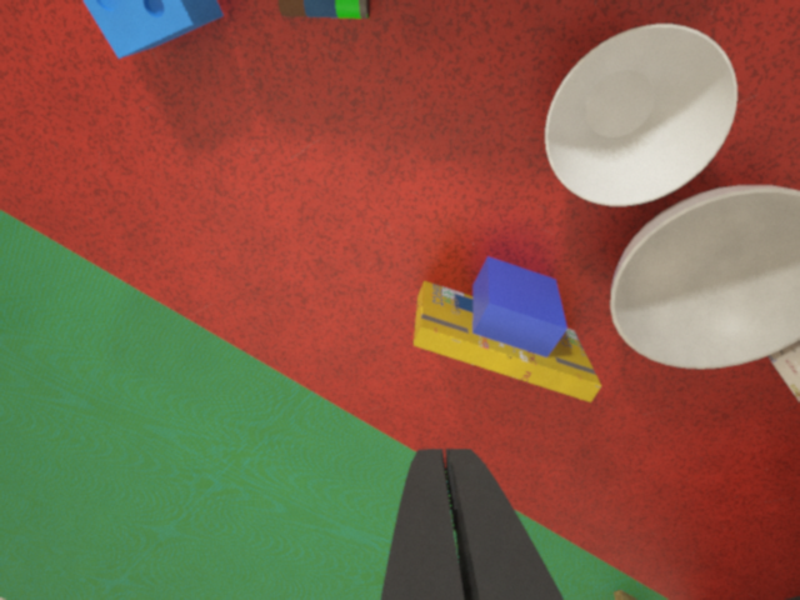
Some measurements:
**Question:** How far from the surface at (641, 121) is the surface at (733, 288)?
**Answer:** 189 mm

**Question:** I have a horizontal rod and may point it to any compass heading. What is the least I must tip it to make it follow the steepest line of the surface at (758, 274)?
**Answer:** 38 degrees

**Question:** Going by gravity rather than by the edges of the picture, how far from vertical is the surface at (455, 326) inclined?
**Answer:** 10 degrees

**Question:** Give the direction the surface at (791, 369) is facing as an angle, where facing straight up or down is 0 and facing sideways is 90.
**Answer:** 90 degrees

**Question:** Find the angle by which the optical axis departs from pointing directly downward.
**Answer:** 37 degrees

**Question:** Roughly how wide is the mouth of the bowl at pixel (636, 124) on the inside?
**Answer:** 119 mm

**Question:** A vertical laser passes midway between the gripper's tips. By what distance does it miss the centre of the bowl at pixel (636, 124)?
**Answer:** 118 mm

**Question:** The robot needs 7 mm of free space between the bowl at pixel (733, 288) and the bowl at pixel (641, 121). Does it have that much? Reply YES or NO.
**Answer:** YES

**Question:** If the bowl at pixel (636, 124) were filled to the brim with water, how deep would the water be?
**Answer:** 51 mm

